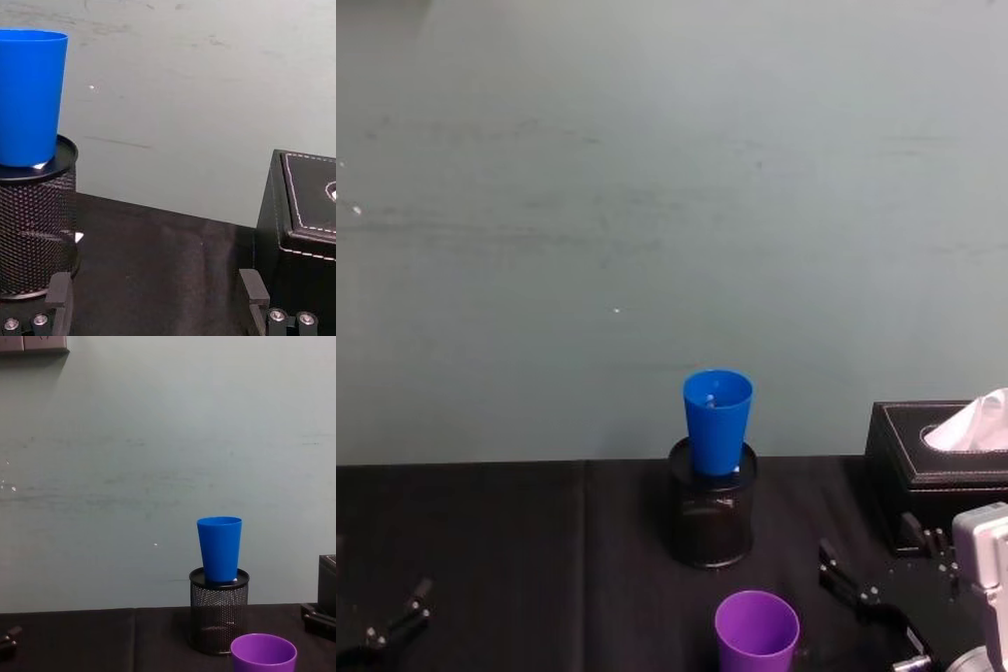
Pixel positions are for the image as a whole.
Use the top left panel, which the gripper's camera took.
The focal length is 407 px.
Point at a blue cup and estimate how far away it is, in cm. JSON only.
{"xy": [18, 97], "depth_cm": 24.2}
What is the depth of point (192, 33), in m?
0.59
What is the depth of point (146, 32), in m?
0.61
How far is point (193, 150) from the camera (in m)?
0.66
